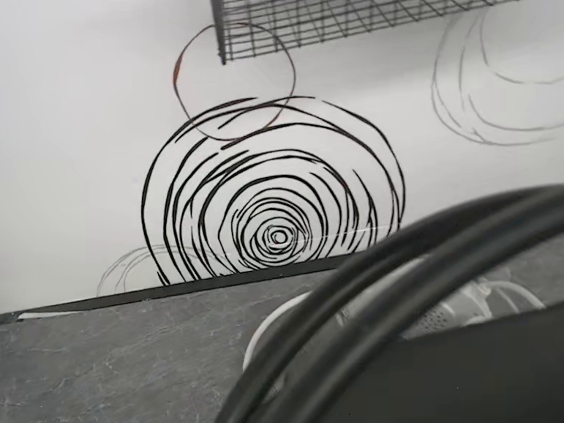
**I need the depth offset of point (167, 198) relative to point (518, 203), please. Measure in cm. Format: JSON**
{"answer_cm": 50.8}

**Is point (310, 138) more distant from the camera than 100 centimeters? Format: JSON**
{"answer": false}

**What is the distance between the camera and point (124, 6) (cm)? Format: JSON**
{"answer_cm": 45.8}

